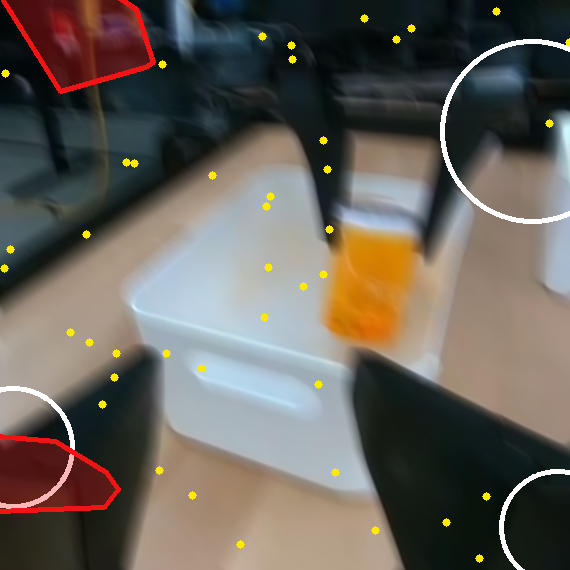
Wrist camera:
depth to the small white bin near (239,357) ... 8.2in.
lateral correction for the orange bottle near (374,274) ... Right.
